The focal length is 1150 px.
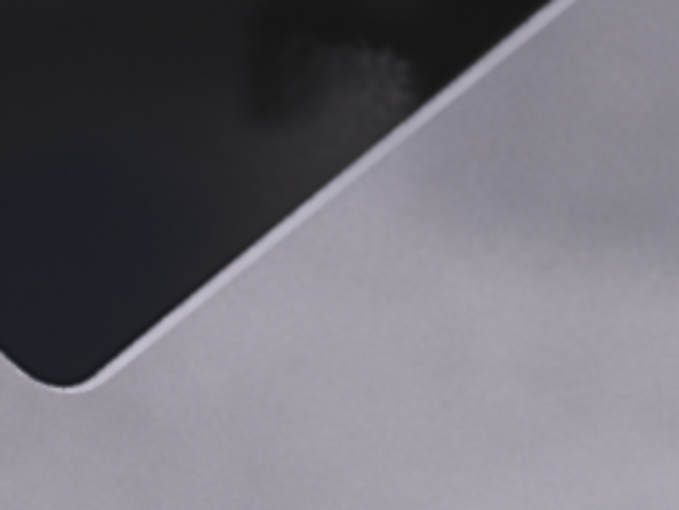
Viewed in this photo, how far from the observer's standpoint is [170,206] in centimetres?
15.5

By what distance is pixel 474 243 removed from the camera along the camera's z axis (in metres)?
0.158

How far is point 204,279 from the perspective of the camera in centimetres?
15.9

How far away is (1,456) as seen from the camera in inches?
7.69
